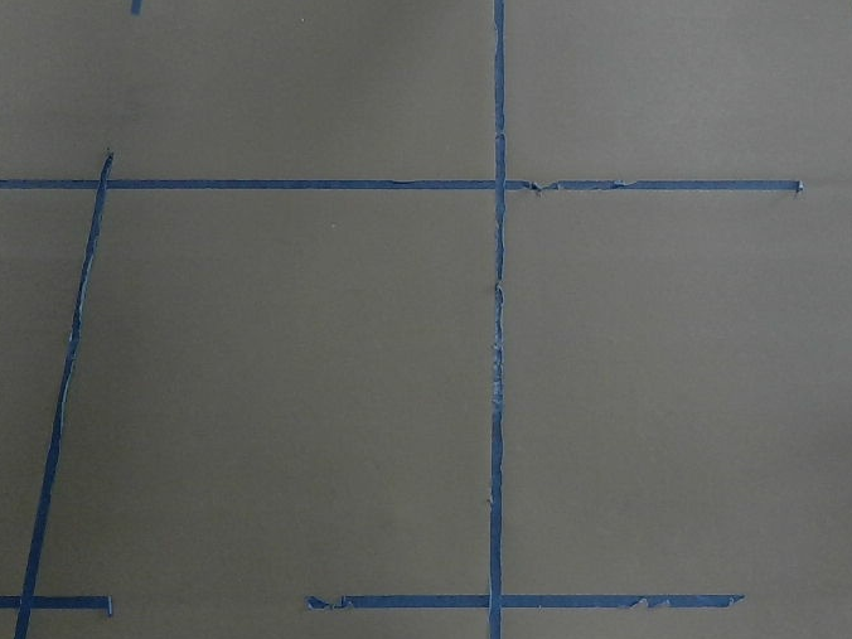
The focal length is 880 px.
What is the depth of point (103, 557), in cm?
76.4
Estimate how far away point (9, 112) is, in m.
0.93
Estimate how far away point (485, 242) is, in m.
0.87
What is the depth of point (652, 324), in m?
0.85
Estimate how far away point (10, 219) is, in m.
0.88
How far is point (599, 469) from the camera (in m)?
0.80
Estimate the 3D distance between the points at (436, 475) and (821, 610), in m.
0.35
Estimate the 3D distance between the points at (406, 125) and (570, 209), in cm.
19.6
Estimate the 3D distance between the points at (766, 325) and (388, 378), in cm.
36.6
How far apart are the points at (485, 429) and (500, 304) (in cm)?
12.3
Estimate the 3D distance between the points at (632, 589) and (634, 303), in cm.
26.3
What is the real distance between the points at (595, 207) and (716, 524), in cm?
32.7
